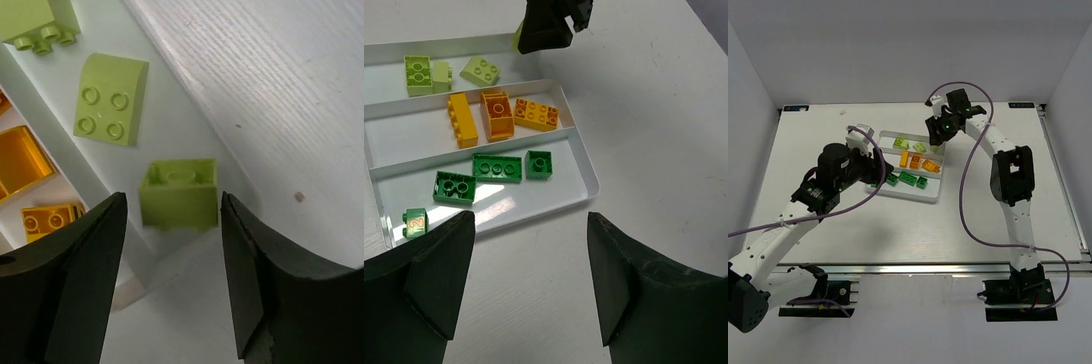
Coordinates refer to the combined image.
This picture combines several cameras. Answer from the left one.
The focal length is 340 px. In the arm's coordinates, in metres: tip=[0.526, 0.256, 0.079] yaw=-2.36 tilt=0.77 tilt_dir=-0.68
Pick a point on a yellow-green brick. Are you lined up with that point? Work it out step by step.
Yellow-green brick: pixel (180, 195)
Going straight down, the gripper lands at: (173, 201)
Error right in the image: about 0.003 m
Error up in the image: about 0.003 m
Image right, in the arm's axes = (cos(yaw), sin(yaw)) = (cos(-2.36), sin(-2.36)) = (-0.710, -0.704)
Image up, in the arm's axes = (-sin(yaw), cos(yaw)) = (0.704, -0.710)
Move = error right * image right + error up * image up = 0.003 * (-0.710, -0.704) + 0.003 * (0.704, -0.710) = (0.000, -0.004) m
Goal = tip + move = (0.526, 0.256) + (0.000, -0.004) = (0.526, 0.252) m
Distance to move = sqrt(0.000^2 + (-0.004)^2) = 0.004 m
Lined up (within 0.02 m)? 0.004 < 0.02, so yes
